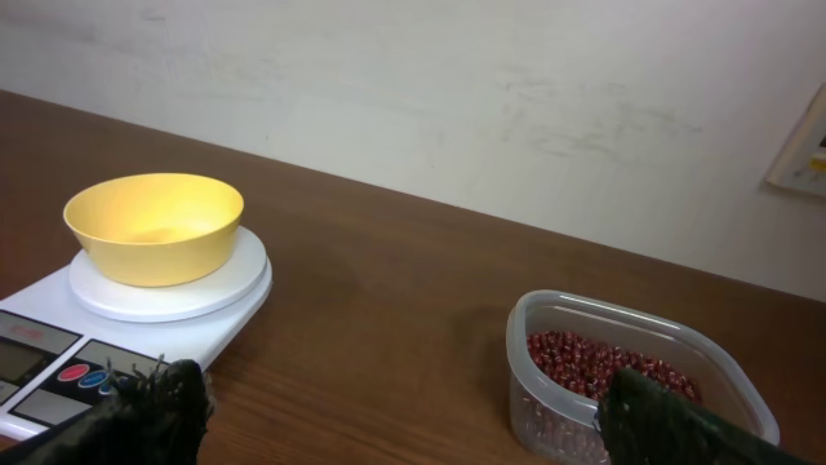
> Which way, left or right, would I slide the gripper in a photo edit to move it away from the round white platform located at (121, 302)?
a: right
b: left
a: right
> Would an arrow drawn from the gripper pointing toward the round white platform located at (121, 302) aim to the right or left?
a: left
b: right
a: left
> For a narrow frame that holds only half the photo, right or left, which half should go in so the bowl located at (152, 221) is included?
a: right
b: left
b: left
